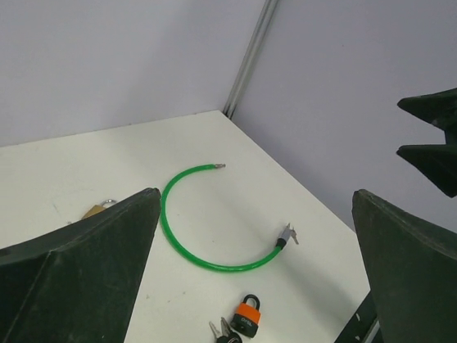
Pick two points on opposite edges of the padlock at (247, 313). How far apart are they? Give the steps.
Actual size ≈ 4.2 cm
Edge pixels: (236, 309), (259, 319)
Size in the image = √((259 - 236)² + (319 - 309)²) = 25 px
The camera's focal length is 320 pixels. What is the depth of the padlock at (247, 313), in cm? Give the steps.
Depth = focal length × actual size / size in the image = 320 × 4.2 / 25 = 53.8 cm
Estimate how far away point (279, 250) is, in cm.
69.6
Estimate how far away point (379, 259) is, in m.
0.116
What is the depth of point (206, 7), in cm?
76.7
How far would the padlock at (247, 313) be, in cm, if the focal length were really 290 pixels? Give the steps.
Depth = focal length × actual size / size in the image = 290 × 4.2 / 25 = 48.7 cm
